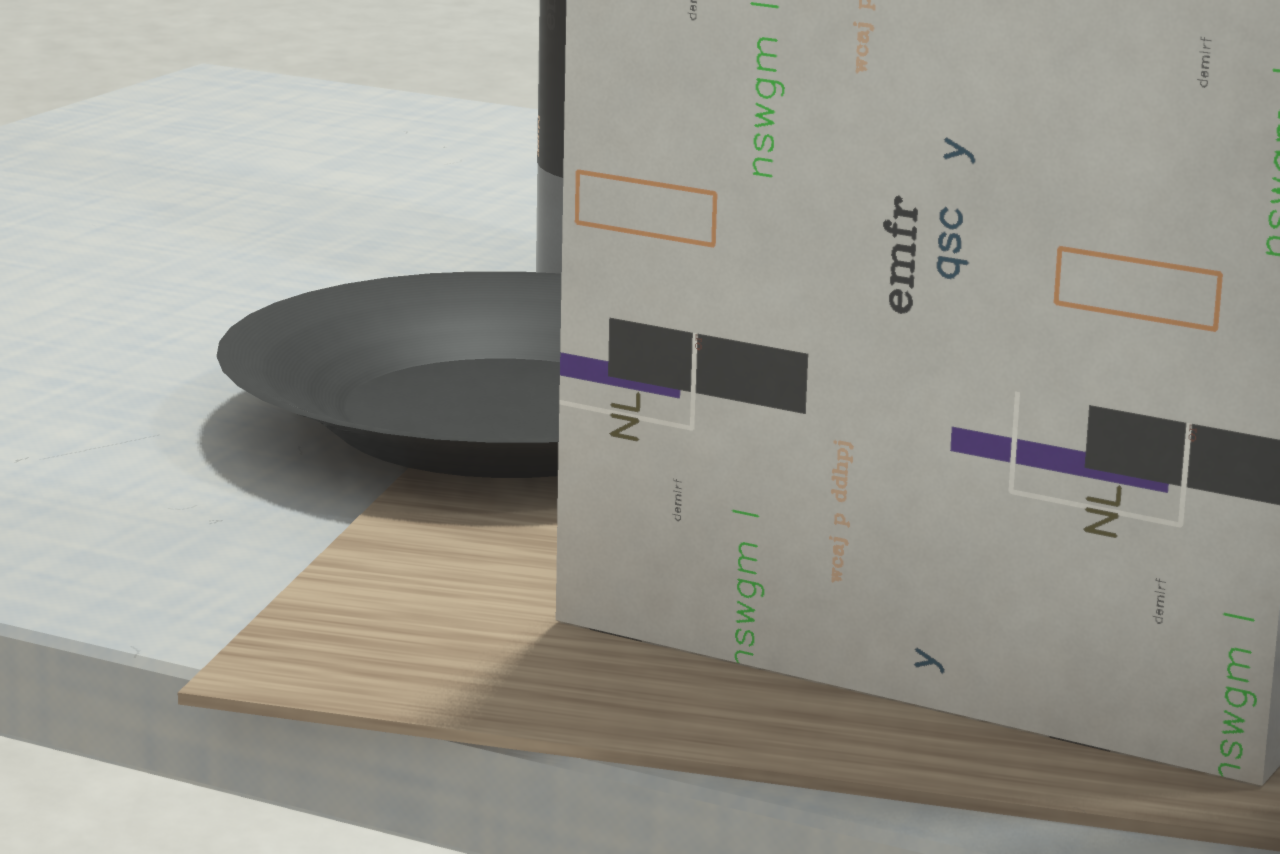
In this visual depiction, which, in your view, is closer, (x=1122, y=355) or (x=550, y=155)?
(x=1122, y=355)

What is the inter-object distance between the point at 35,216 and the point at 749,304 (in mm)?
432

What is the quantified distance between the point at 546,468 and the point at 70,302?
0.212 m

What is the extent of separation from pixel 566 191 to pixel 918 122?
0.083 metres

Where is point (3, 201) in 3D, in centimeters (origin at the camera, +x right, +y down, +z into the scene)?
(-20.9, -7.4, 103.0)

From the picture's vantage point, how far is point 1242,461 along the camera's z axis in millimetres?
599

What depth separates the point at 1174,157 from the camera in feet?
1.932

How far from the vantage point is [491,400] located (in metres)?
0.822

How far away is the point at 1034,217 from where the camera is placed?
1.988ft

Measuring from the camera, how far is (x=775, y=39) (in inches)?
24.52

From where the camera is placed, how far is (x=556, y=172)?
905 mm

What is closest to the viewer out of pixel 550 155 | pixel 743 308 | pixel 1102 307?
pixel 1102 307

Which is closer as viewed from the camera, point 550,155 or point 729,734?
point 729,734

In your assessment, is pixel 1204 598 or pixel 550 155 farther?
pixel 550 155

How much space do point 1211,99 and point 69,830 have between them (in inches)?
70.87

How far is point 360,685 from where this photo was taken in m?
0.653

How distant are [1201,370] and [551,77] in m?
0.341

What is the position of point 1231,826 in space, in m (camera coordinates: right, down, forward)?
(0.113, 0.076, 0.599)

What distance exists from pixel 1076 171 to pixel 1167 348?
38 mm

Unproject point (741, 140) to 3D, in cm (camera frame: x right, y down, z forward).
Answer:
(2.0, -5.8, 63.3)

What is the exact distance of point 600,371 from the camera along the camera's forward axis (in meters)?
0.664

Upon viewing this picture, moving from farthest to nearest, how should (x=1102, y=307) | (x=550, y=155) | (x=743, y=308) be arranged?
(x=550, y=155) → (x=743, y=308) → (x=1102, y=307)

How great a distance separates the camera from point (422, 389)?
830 millimetres
